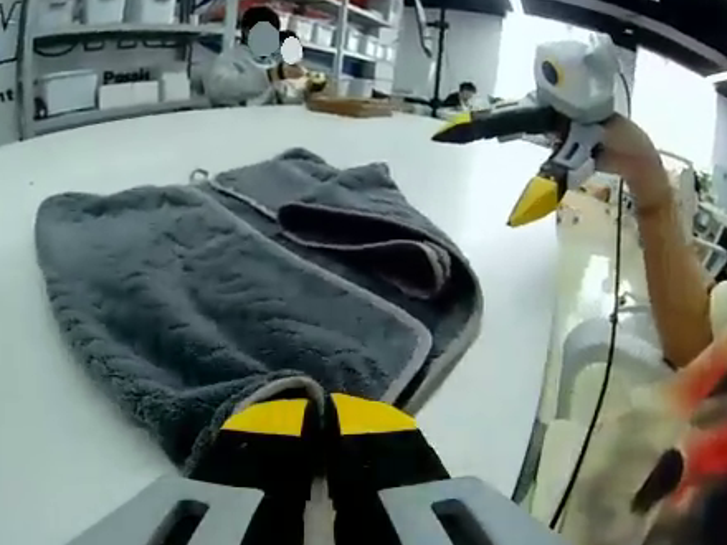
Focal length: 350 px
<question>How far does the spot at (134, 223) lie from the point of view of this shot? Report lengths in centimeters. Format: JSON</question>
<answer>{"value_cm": 23.9}</answer>
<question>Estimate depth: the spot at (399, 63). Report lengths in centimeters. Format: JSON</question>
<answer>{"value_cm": 498.1}</answer>
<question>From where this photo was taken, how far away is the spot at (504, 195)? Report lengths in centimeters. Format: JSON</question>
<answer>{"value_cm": 52.1}</answer>
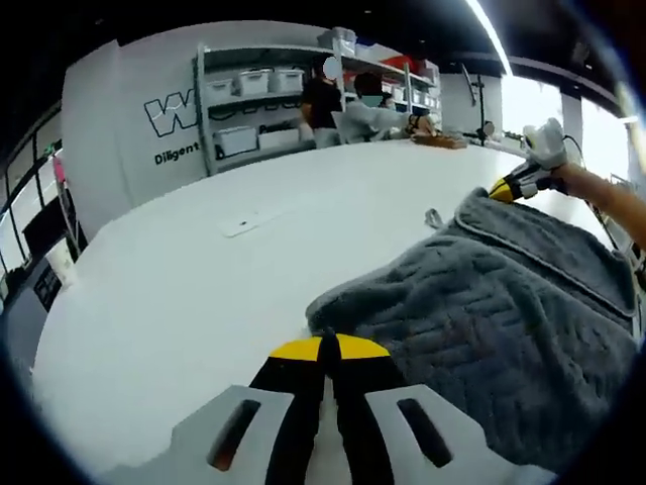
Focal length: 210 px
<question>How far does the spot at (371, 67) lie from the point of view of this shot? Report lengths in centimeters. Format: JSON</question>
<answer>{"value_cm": 227.1}</answer>
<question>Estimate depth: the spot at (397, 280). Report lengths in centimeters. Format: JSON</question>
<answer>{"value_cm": 15.1}</answer>
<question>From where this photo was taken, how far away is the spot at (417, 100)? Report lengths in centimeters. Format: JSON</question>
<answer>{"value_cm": 293.0}</answer>
